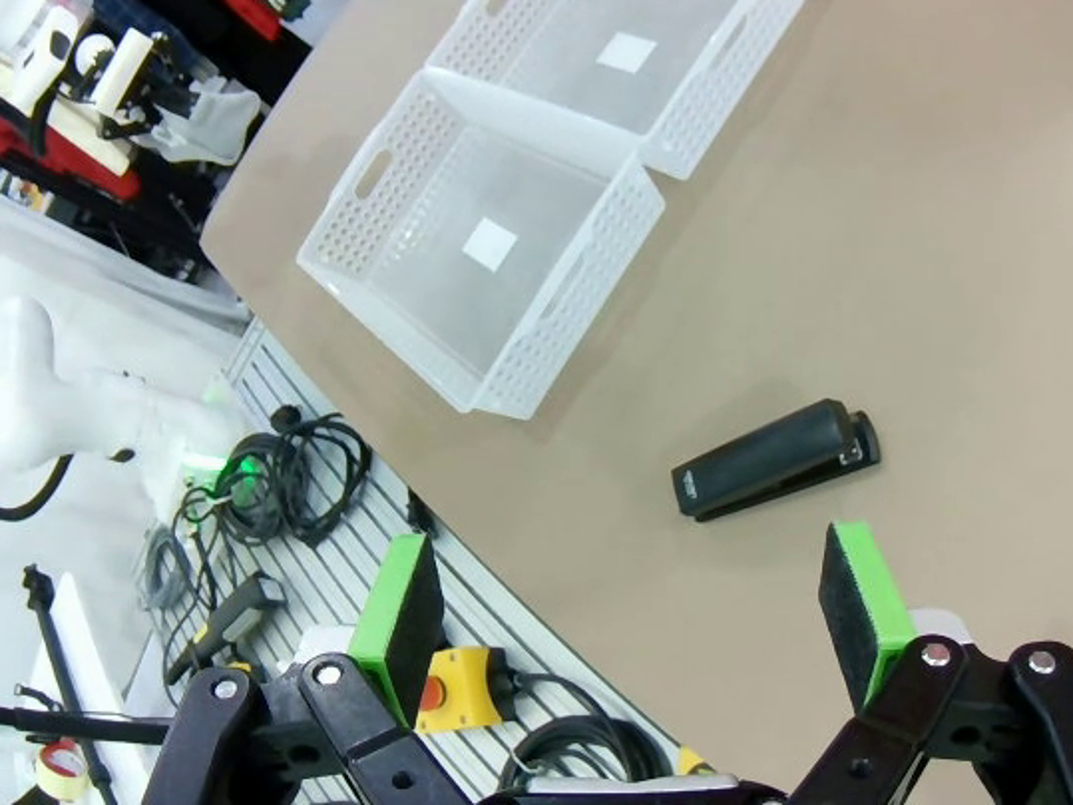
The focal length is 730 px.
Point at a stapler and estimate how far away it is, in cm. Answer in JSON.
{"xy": [773, 461], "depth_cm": 38.3}
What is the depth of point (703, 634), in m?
0.416
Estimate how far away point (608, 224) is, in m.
0.483
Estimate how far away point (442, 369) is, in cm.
53.4
